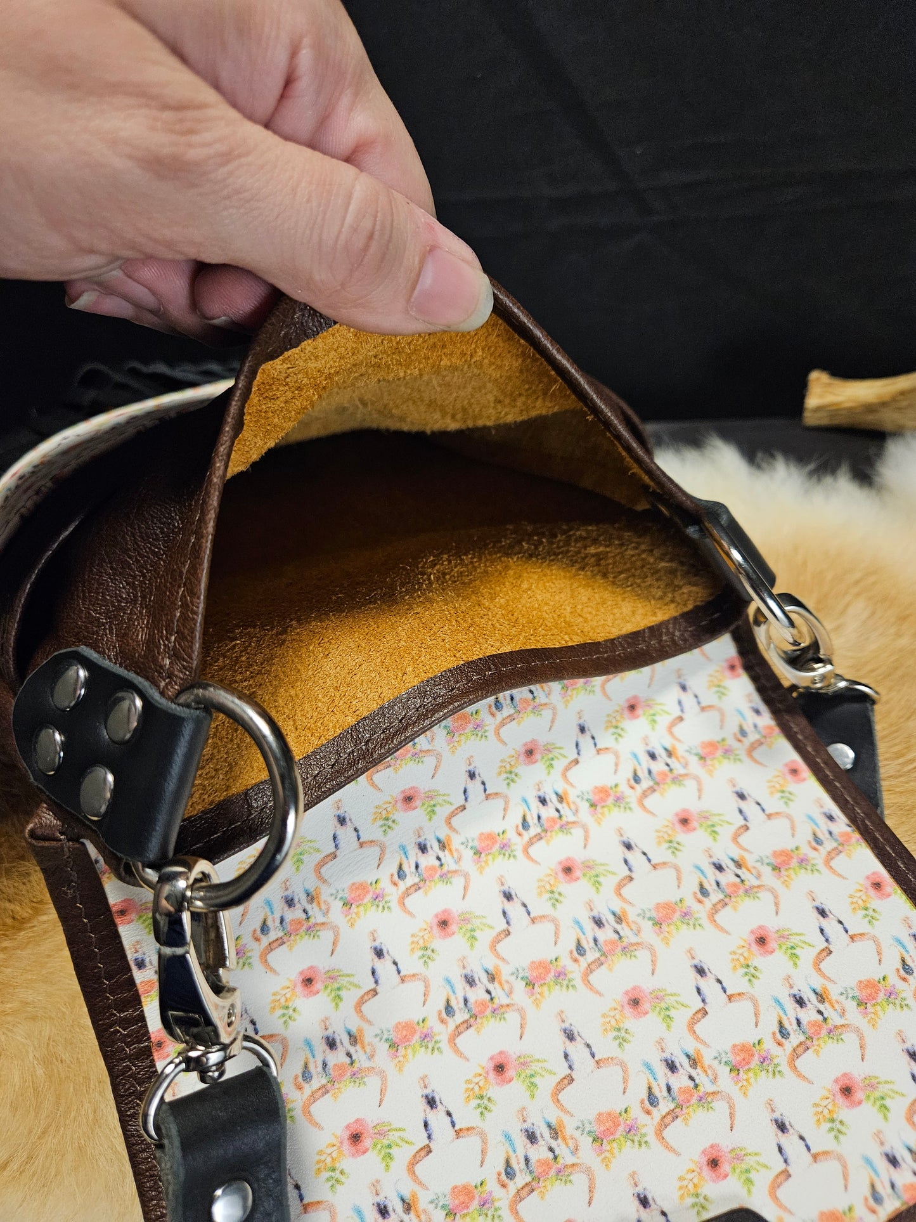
Whats the length of the silver swivel clasp at pixel (194, 987)
A. 4 inches
B. 2 inches
C. 7 inches
D. 13 inches
B
